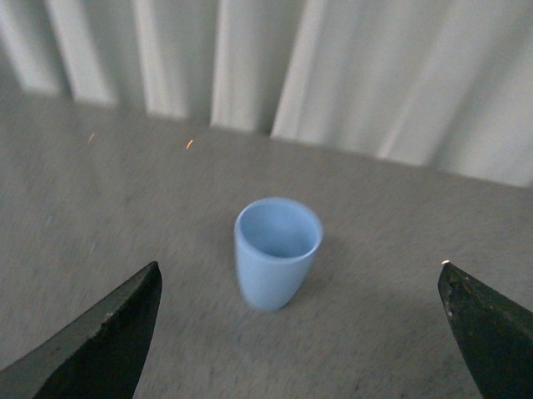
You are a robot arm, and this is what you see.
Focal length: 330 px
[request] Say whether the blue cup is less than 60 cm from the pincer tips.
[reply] Yes.
